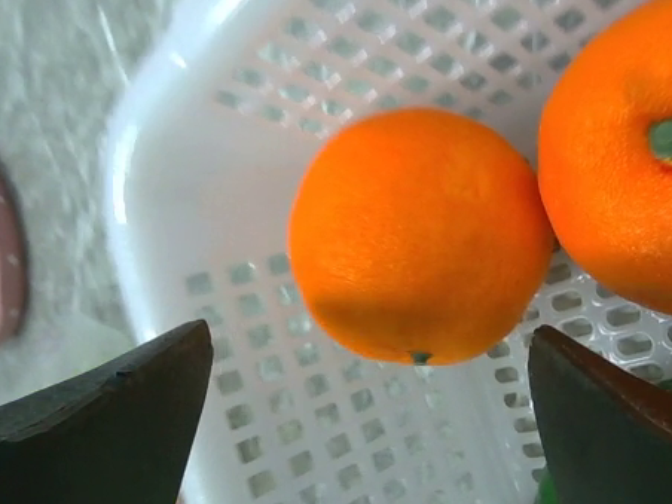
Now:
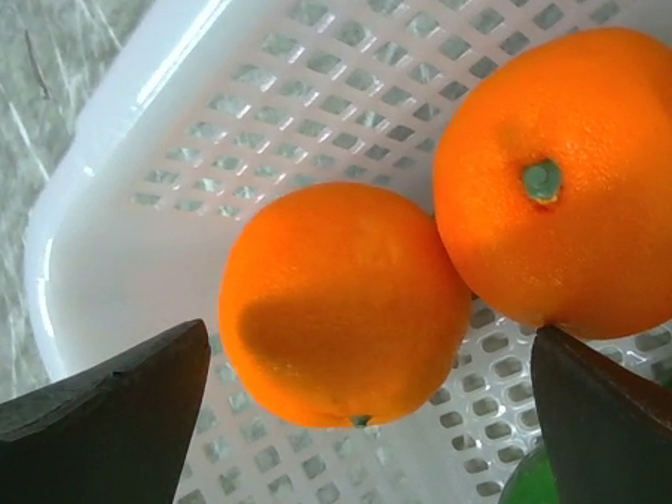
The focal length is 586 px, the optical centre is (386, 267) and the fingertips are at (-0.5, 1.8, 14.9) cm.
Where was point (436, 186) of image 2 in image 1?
[542, 133]
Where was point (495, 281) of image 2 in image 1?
[596, 243]
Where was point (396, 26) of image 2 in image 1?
out of view
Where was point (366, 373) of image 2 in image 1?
[436, 308]
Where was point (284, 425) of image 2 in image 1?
[340, 353]
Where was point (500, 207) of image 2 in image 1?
[618, 166]
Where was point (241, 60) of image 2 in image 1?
out of view
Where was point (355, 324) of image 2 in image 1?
[428, 259]
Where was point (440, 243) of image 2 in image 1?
[537, 195]
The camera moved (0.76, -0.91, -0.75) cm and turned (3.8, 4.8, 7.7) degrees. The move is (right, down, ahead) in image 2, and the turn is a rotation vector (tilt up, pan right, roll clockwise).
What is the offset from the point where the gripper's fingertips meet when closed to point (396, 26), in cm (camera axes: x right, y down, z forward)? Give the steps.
Match in image 1: out of view, so can't triangulate
Depth by eye ≈ 14.3 cm
Right of the camera = (x - centre x) * depth / focal length = (396 - 386) * 14.3 / 586 = 0.2 cm
Down from the camera = (y - centre y) * depth / focal length = (26 - 267) * 14.3 / 586 = -5.9 cm
Offset = (right, down, depth) - fingertips = (0.2, -5.9, 14.3) - (-0.5, 1.8, 14.9) = (0.7, -7.7, -0.6) cm
Between the fingers? no
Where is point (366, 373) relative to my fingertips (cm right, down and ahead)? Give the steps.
Match in image 1: (436, 308)
Lens distortion: small
Without the rotation = (436, 308) rotated by (-3.8, -4.8, -7.7) degrees = (395, 343)
Disparity in y = 343 - 373 = -30 px
Pixels from centre = 343 - 267 = 76 px
Depth = (focal length * move down - pixels from centre * move ahead) / disparity = (586 * (-0.91) - 76 * (-0.75)) / (-30) = (-533.26 - (-57)) / (-30) = -476.26 / (-30) = 15.9 cm
Right of the camera = (x - centre x) * depth / focal length = (366 - 386) * 15.9 / 586 = -0.5 cm
Down from the camera = (y - centre y) * depth / focal length = (373 - 267) * 15.9 / 586 = 2.9 cm
Offset = (right, down, depth) - fingertips = (-0.5, 2.9, 15.9) - (-0.5, 1.8, 14.9) = (0.0, 1.1, 1.0) cm
Between the fingers? maybe
